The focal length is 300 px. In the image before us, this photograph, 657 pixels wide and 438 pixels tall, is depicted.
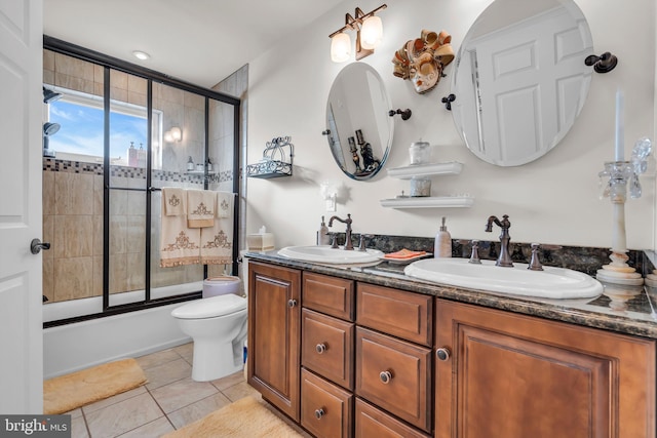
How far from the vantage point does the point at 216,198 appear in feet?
8.86

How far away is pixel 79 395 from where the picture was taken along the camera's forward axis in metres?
1.79

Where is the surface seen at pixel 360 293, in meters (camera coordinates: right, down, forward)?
(0.12, 0.29, 1.15)

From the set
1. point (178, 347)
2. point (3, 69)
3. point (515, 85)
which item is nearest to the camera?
point (3, 69)

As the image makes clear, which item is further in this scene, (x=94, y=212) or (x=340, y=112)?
(x=94, y=212)

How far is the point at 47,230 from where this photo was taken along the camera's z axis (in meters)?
2.52

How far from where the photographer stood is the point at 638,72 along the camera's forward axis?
104cm

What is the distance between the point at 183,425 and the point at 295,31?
2702 mm

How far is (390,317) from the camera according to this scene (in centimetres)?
104

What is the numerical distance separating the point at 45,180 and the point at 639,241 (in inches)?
148

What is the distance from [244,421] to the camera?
62.4 inches

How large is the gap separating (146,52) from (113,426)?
2786 millimetres

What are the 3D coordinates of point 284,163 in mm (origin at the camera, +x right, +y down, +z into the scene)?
(-335, -426, 2287)

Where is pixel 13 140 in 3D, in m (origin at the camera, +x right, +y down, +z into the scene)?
(-1.14, -0.29, 1.08)

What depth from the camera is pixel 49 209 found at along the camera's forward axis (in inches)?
99.4

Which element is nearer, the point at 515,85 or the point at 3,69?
the point at 3,69

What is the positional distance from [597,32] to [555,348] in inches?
46.5

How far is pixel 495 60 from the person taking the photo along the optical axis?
135cm

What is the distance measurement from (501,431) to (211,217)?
8.08 feet

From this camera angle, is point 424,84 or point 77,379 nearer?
point 424,84

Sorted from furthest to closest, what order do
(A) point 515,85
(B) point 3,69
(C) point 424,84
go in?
(C) point 424,84 → (A) point 515,85 → (B) point 3,69

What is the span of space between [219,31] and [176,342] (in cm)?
257

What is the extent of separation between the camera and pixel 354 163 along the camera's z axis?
6.25 ft
